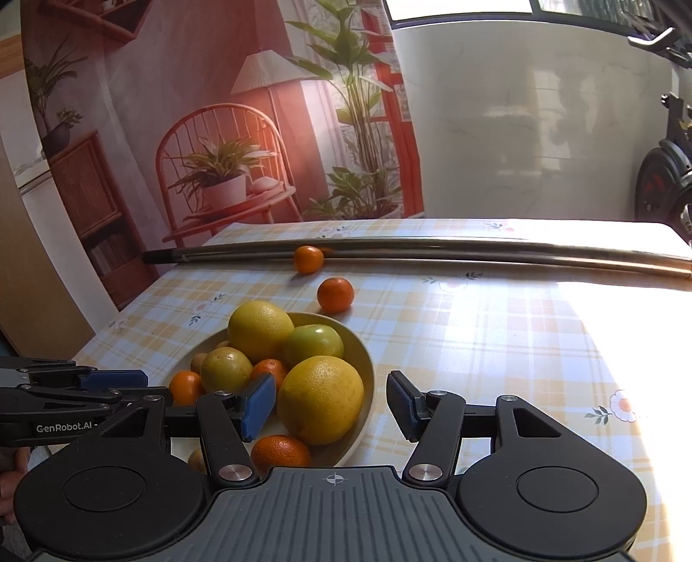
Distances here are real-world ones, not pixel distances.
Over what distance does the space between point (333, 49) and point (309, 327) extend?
1.01 meters

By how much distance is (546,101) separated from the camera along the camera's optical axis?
887 mm

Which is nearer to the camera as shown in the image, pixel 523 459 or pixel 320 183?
pixel 523 459

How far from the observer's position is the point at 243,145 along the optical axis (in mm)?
882

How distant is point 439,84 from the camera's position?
3.400 ft

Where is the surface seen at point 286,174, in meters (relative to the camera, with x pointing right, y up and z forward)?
(-0.146, 0.414, 0.984)

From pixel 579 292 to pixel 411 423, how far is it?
11.27 inches

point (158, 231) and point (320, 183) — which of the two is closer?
point (158, 231)

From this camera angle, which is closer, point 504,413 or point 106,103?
point 504,413

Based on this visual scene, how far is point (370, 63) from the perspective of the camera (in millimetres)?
878

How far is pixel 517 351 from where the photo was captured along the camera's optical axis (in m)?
0.23

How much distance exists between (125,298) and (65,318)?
304 mm

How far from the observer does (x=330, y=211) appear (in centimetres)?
110.4

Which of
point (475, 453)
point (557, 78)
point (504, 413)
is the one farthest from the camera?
point (557, 78)

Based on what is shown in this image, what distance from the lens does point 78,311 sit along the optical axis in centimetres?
95.7

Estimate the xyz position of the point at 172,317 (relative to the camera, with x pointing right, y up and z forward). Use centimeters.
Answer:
(-22.4, -2.1, 41.7)

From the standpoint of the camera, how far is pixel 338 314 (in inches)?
13.19

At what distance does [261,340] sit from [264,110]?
34.21 inches

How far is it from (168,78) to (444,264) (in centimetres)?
93.0

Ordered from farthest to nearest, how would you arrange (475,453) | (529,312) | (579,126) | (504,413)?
1. (579,126)
2. (529,312)
3. (475,453)
4. (504,413)

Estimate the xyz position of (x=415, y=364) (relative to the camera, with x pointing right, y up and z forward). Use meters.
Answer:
(0.068, -0.051, 0.254)

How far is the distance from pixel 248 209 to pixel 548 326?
0.93 meters

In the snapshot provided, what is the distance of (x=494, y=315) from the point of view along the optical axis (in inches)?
10.77
